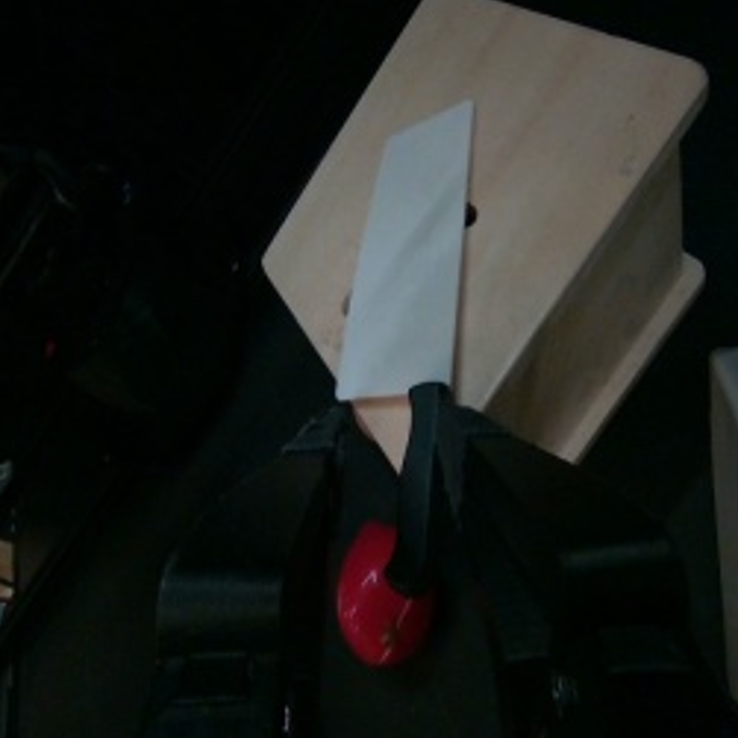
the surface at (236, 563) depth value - 7.4 centimetres
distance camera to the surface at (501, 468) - 9.8 centimetres
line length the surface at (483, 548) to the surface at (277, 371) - 30.9 centimetres
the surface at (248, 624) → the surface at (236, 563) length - 0.8 centimetres
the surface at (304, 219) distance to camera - 25.8 centimetres
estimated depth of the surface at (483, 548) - 11.6 centimetres
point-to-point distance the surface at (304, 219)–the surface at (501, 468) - 19.0 centimetres
